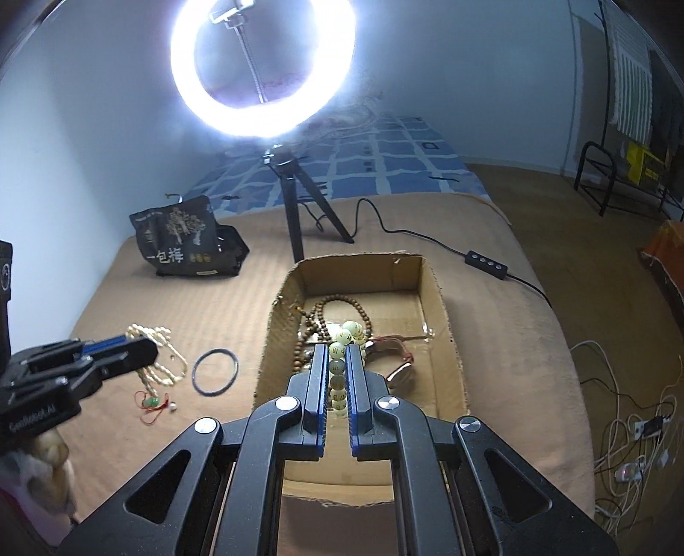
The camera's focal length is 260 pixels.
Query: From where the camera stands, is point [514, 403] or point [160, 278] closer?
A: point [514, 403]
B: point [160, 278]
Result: A: point [514, 403]
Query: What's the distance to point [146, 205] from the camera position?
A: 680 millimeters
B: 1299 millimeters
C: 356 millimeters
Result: A: 680 millimeters
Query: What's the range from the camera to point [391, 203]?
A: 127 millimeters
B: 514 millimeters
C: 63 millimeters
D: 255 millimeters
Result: B: 514 millimeters
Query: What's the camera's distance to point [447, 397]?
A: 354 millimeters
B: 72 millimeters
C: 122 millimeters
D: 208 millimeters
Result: D: 208 millimeters
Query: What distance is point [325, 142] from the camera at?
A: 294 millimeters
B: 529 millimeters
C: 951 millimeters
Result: C: 951 millimeters
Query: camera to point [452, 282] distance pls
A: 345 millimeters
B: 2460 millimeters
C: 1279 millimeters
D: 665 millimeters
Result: A: 345 millimeters
